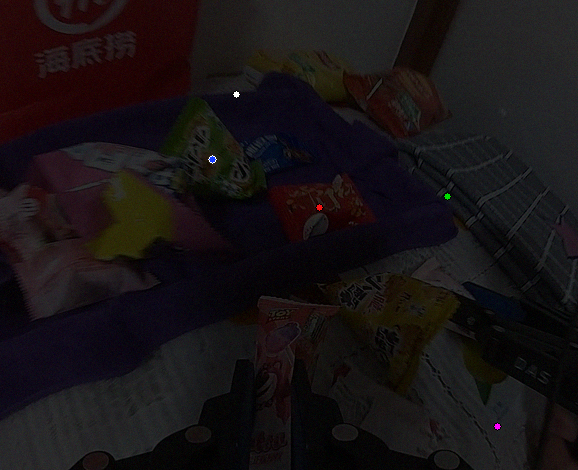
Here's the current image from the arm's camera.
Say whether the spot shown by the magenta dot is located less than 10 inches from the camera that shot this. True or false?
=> True
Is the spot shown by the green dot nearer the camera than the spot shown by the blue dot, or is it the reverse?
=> The spot shown by the blue dot, I think.
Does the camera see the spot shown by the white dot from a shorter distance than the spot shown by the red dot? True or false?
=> False
